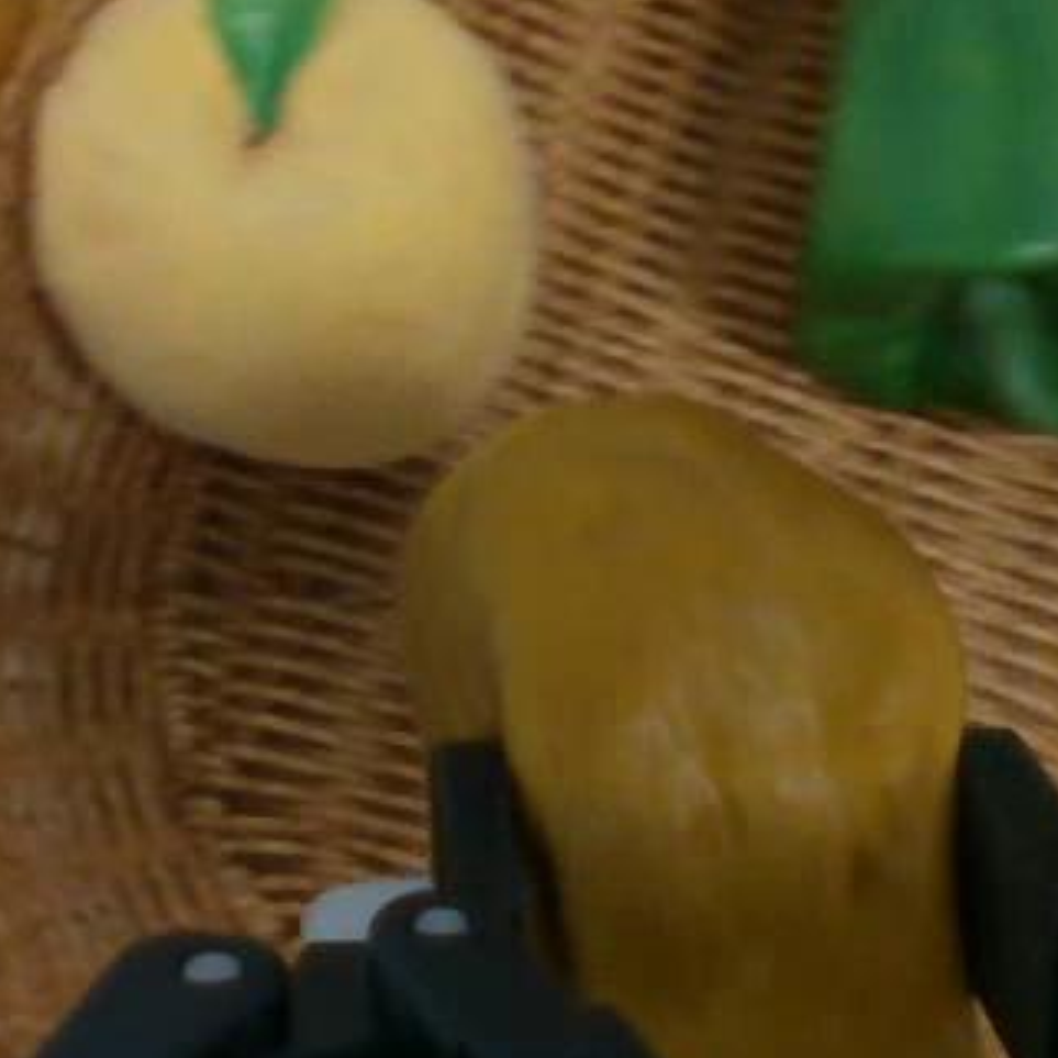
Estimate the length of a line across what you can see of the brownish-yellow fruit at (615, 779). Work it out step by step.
True size ≈ 4.9 cm
Opposite edges: (429, 788), (953, 764)
Size in the image = √((953 − 429)² + (788 − 764)²) = 525 px
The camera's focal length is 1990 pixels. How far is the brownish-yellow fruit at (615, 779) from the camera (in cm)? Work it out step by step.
Distance from the camera = focal length × true size ÷ size in the image = 1990 × 4.9 ÷ 525 = 18.6 cm
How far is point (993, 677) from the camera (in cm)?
33.7
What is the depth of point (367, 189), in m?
0.291
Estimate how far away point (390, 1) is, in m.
0.305
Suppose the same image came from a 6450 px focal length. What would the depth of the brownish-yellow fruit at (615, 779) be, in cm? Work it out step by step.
Distance from the camera = focal length × true size ÷ size in the image = 6450 × 4.9 ÷ 525 = 60.2 cm
